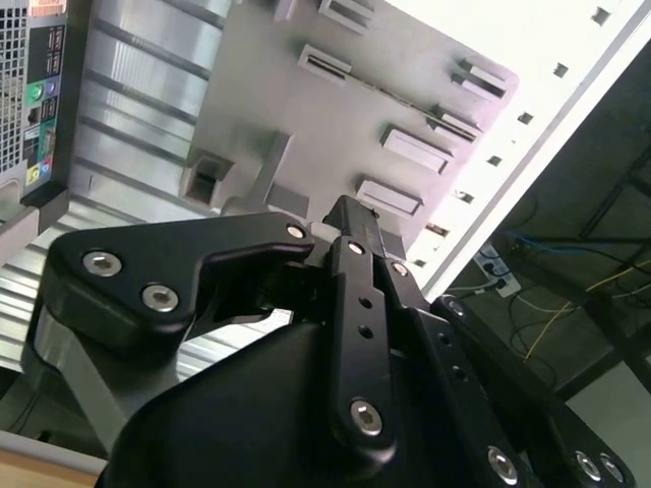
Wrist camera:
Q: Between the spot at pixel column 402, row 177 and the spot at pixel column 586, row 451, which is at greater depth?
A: The spot at pixel column 402, row 177.
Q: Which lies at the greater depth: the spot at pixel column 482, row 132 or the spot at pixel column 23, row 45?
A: The spot at pixel column 482, row 132.
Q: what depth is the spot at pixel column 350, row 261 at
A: 0.115 m.
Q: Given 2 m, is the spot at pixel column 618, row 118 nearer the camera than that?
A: Yes.
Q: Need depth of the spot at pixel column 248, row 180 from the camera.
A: 0.351 m.
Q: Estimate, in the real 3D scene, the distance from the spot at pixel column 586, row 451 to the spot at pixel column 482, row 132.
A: 0.261 m.
